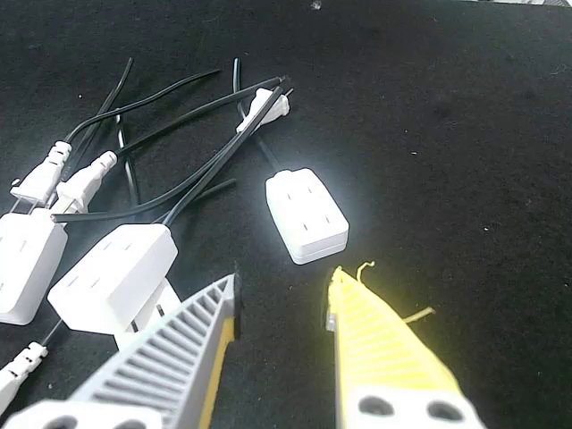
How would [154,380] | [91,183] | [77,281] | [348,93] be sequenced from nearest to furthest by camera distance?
[154,380] → [77,281] → [91,183] → [348,93]

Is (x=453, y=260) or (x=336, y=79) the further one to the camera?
(x=336, y=79)

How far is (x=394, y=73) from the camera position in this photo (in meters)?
0.315

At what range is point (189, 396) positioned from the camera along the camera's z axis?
0.077m

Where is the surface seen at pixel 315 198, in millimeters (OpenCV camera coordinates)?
(21, -6, 212)

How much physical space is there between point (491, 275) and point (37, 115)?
0.300m

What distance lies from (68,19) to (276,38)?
0.184 m

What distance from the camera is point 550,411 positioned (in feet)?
0.568

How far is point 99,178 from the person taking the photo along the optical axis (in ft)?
0.769

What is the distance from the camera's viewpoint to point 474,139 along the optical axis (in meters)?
0.273

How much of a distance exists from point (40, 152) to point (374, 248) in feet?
0.704

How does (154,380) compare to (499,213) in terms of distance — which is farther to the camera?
(499,213)

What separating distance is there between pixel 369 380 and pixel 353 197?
0.534 ft

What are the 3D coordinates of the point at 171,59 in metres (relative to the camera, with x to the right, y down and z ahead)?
(-0.083, -0.119, 0.322)

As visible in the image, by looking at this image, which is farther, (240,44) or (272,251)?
(240,44)

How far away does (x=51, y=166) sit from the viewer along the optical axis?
0.765 feet

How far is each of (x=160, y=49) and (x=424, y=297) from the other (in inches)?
10.69

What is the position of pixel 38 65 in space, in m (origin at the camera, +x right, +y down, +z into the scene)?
(-0.183, -0.111, 0.314)

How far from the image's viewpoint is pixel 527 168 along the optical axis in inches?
10.16

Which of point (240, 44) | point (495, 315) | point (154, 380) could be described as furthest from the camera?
point (240, 44)

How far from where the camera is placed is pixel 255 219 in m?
0.230

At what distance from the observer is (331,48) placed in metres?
0.334

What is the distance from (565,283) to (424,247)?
0.235ft
